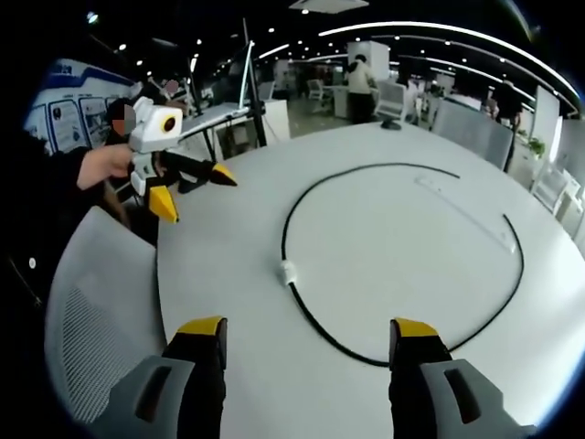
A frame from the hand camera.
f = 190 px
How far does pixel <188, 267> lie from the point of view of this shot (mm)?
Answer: 277 millimeters
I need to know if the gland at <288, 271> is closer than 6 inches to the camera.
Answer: No
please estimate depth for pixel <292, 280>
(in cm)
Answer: 24.7 centimeters
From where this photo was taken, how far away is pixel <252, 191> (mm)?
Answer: 416 millimeters
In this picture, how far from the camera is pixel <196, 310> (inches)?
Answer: 8.7 inches
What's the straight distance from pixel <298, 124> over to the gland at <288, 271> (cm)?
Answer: 377.5 centimeters
